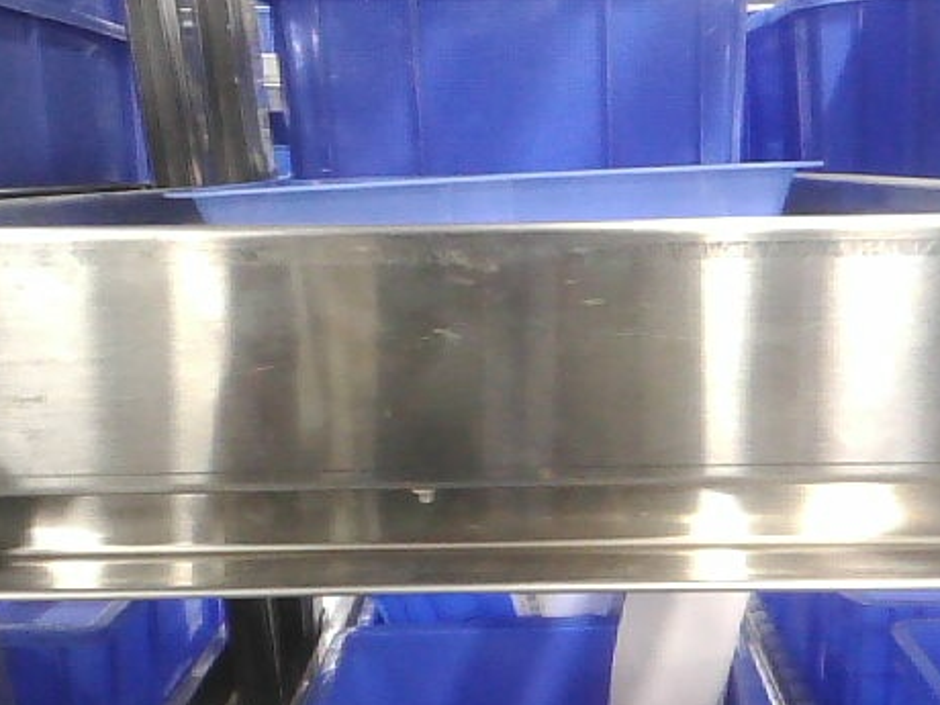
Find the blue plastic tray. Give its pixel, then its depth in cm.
(671, 193), 49.1 cm
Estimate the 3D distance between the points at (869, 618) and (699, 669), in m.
0.221
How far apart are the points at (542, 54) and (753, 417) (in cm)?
54.1
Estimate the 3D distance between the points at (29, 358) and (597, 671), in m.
0.680
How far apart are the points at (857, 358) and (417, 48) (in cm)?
55.7
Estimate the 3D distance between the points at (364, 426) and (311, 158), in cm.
53.7
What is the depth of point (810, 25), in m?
0.836
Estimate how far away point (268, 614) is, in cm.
123.3
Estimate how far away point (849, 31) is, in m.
0.825
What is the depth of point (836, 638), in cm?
100.9
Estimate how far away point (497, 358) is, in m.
0.258
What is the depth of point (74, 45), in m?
0.920
